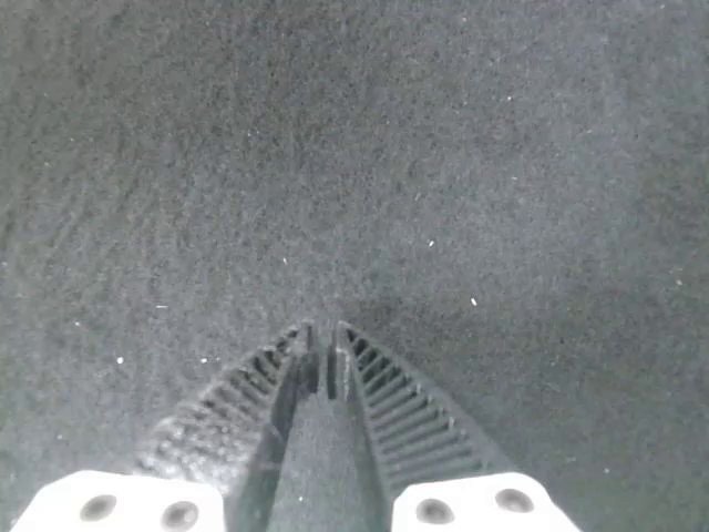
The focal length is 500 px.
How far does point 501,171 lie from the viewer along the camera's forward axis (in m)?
0.141

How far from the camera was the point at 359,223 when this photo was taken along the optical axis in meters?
0.143

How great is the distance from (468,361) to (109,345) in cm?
10.2

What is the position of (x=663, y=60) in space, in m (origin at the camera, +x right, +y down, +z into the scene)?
(0.086, -0.054, 0.138)

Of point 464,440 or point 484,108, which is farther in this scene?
point 484,108

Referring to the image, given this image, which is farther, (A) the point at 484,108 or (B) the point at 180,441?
(A) the point at 484,108

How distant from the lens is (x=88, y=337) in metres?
0.147

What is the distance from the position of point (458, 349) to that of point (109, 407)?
3.94 inches

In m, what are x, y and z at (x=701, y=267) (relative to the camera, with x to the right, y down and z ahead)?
(0.094, 0.002, 0.134)

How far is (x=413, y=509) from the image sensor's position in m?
0.075

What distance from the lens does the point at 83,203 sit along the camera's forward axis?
0.494ft

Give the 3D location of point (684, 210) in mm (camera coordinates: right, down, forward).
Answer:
(90, -13, 136)

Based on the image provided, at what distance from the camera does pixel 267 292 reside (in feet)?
0.472

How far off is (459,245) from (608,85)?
0.060m

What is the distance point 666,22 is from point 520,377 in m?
0.105

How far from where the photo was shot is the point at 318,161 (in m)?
0.145

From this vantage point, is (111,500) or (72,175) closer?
(111,500)

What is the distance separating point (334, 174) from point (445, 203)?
3.3cm

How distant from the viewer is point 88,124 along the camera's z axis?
152 millimetres

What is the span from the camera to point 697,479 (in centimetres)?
13.2

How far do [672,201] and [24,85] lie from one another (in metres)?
0.192
